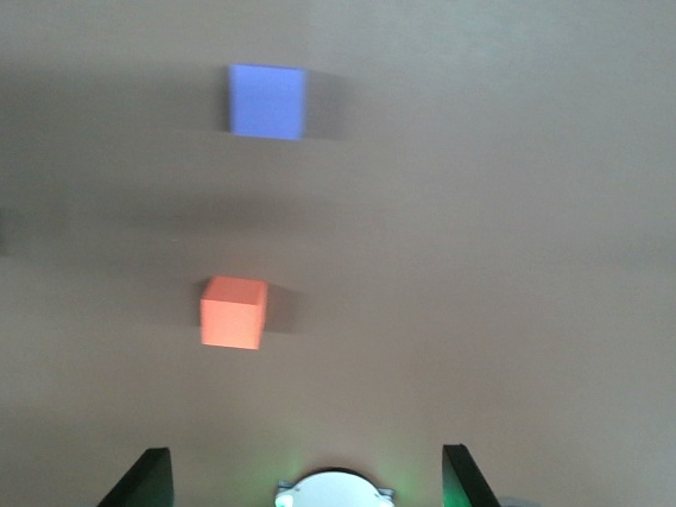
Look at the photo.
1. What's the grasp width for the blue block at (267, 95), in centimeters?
About 6.5 cm
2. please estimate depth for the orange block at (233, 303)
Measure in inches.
About 20.1 in
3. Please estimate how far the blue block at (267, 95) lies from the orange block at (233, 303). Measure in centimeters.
About 22.2 cm
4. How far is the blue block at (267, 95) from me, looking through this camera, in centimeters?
About 40.5 cm
